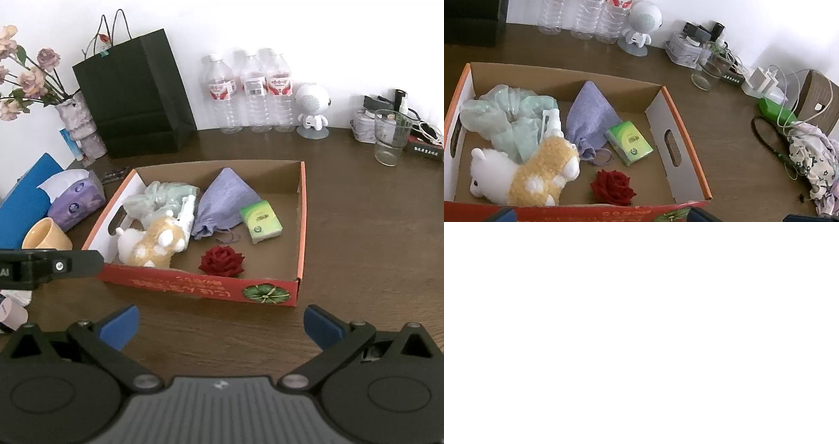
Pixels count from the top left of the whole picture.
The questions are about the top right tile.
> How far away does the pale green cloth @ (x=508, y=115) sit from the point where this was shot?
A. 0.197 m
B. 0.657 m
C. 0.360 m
C
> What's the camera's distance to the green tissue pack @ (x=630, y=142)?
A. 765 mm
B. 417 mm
B
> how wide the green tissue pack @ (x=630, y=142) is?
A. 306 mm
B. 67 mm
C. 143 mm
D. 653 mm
B
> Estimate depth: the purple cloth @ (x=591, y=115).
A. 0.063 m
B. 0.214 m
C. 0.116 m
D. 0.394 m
D
